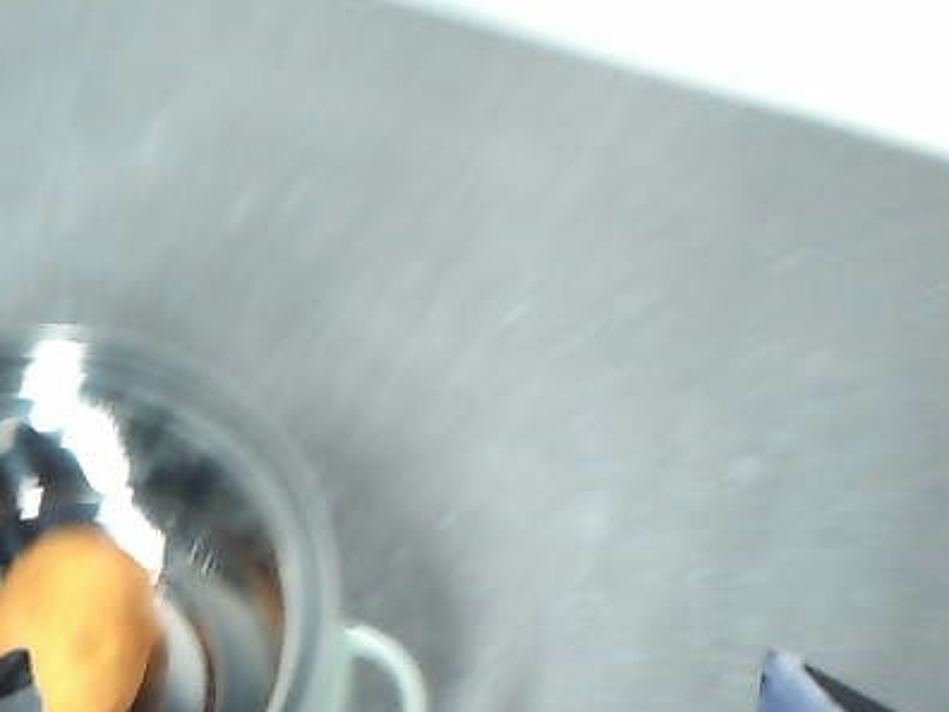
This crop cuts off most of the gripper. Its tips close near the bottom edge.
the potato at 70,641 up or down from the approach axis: down
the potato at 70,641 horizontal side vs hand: left
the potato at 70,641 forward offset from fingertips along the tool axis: 23.8 centimeters
